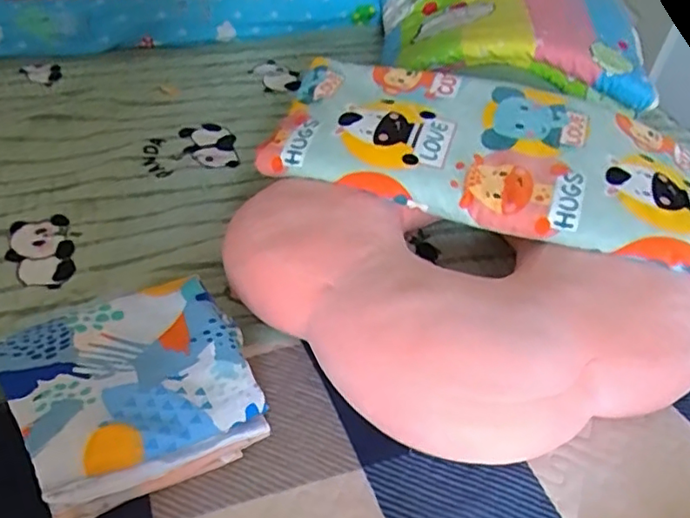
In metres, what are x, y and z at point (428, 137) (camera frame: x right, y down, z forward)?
(0.097, -0.144, 0.736)

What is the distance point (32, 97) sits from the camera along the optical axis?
3.320 ft

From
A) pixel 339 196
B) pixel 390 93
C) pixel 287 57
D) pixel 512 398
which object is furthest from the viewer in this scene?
pixel 287 57

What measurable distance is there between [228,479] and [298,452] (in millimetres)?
69

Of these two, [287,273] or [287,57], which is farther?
[287,57]

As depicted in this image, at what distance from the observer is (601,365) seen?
56.4cm

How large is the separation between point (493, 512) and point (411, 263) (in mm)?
242

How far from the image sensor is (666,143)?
2.642 ft

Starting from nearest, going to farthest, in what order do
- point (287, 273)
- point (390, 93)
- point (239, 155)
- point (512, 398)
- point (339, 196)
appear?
1. point (512, 398)
2. point (287, 273)
3. point (339, 196)
4. point (390, 93)
5. point (239, 155)

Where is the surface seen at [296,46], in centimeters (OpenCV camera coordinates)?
(-10.2, -43.3, 124.4)

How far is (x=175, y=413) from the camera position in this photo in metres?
0.483

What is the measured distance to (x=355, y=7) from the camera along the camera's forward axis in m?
1.284

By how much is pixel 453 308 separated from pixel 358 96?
1.157 ft

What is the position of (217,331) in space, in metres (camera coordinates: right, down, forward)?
(-0.116, 0.066, 0.536)

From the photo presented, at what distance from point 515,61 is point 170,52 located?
64.0 cm

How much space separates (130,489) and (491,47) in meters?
0.825

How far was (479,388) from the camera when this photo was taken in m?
0.514

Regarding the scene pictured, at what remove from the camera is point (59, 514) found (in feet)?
1.436

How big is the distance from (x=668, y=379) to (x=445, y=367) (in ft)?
0.751

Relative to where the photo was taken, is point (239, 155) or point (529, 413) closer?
point (529, 413)

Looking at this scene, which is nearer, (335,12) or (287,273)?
(287,273)

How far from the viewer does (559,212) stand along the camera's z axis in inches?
26.48

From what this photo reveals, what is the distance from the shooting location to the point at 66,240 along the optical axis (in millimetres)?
721
